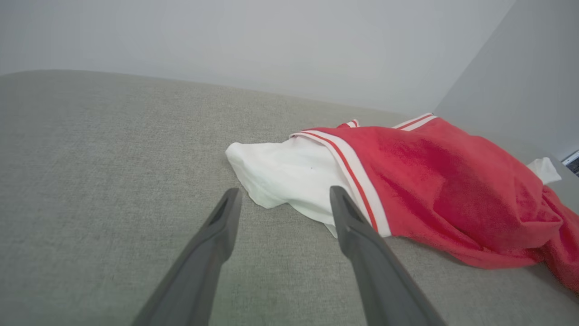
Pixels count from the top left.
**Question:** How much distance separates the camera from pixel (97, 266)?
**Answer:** 140 millimetres

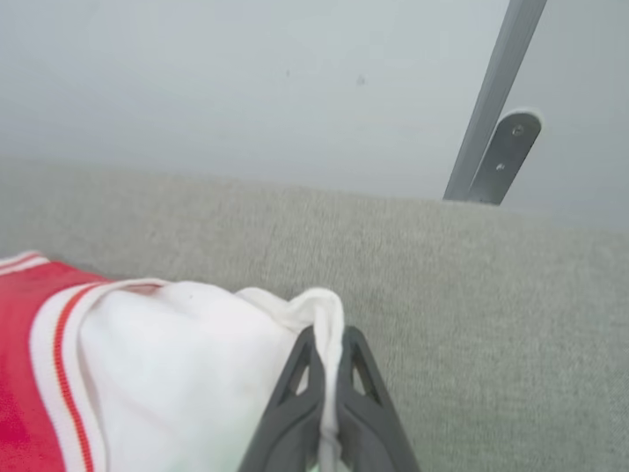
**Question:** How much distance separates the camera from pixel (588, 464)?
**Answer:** 158 millimetres

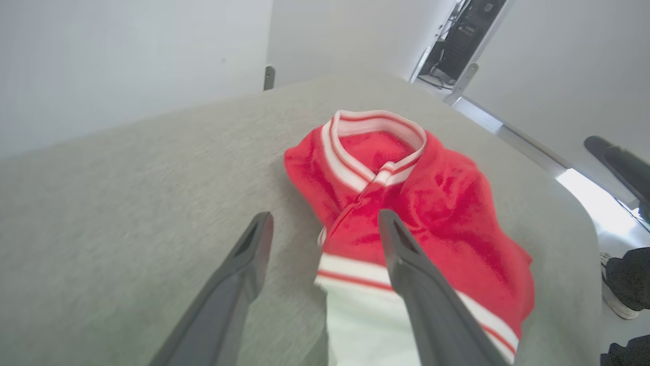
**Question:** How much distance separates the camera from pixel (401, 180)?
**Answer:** 210 millimetres

